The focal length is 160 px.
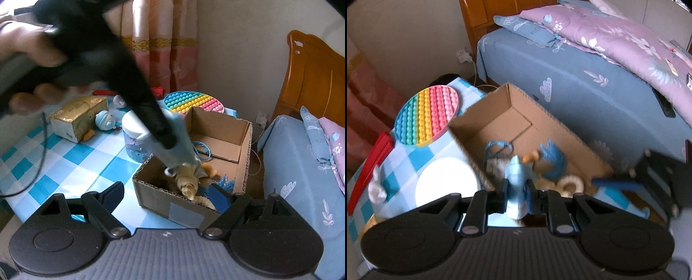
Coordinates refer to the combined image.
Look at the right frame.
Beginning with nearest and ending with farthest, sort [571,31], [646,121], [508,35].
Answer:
1. [646,121]
2. [571,31]
3. [508,35]

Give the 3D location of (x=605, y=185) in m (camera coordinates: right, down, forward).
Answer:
(0.093, 0.043, 0.149)

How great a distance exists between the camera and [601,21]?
613 millimetres

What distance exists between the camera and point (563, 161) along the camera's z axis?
263mm

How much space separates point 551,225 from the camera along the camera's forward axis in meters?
0.063

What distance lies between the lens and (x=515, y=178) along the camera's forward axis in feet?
0.439

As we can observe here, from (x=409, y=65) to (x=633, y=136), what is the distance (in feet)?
4.114

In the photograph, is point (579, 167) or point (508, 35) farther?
point (508, 35)

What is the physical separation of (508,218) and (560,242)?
20.4cm

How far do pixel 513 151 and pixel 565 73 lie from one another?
458mm

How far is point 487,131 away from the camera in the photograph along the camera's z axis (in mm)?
309

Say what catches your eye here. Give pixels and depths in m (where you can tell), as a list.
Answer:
- bed [584, 86]: 0.541 m
- blue cord [499, 148]
- cream ring [570, 185]
- open cardboard box [519, 100]: 0.289 m
- blue tassel [553, 159]: 0.268 m
- light blue soft toy [517, 179]: 0.134 m

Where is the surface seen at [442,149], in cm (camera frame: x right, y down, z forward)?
(-15.8, 0.9, 31.0)

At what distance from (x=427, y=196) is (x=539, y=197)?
168 mm

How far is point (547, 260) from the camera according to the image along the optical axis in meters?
0.043

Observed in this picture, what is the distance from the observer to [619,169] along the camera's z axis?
24.47 inches

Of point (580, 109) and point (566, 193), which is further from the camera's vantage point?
point (580, 109)

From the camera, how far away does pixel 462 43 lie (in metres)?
0.945
